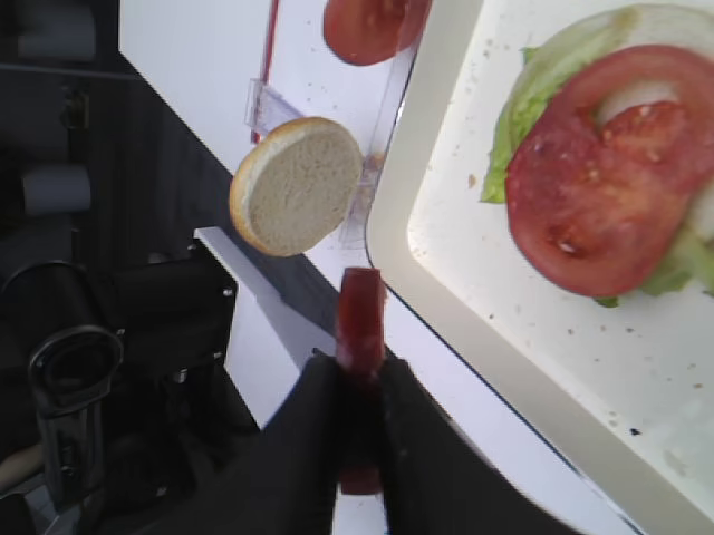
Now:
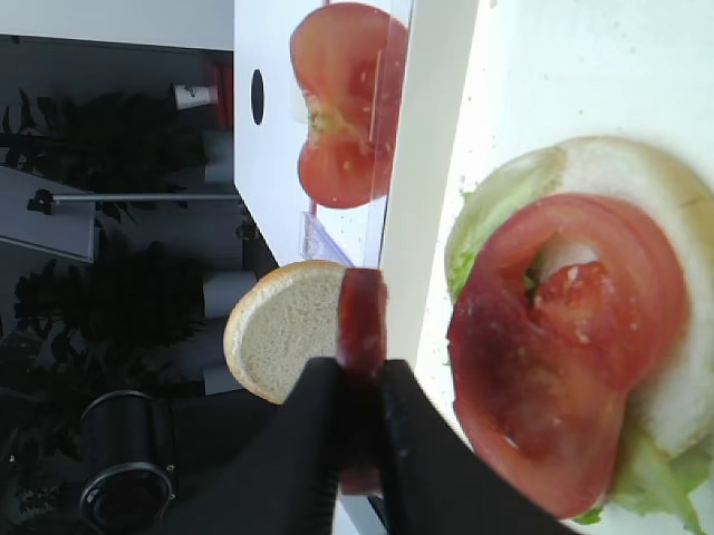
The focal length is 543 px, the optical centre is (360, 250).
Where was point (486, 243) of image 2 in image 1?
[565, 87]
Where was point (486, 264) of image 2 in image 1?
[563, 105]
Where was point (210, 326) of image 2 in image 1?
[33, 224]
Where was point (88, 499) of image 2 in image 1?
[38, 365]
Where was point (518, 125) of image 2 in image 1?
out of view
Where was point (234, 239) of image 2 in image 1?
[58, 126]
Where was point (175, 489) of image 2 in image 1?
[125, 354]
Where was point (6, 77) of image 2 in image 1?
out of view
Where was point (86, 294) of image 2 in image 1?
out of view
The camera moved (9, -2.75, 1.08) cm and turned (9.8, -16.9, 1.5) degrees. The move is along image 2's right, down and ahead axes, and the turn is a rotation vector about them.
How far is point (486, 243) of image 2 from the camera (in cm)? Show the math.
Same point in image 1: (565, 87)
Lens distortion: small
Without the rotation = (565, 87) rotated by (-9.8, 16.9, -1.5) degrees = (760, 157)
Parallax in x = 760 - 486 = 274 px
Pixels from centre = 760 - 360 = 400 px
Depth = (focal length × move right - pixels from centre × move ahead) / parallax = (543 × 9 - 400 × 1.08) / 274 = (4887 - 432) / 274 = 4455 / 274 = 16.3 cm
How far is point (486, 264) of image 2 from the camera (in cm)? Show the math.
Same point in image 1: (563, 105)
Lens distortion: small
Without the rotation = (563, 105) rotated by (-9.8, 16.9, -1.5) degrees = (760, 177)
Parallax in x = 760 - 486 = 274 px
Pixels from centre = 760 - 360 = 400 px
Depth = (focal length × move right - pixels from centre × move ahead) / parallax = (543 × 9 - 400 × 1.08) / 274 = (4887 - 432) / 274 = 4455 / 274 = 16.3 cm
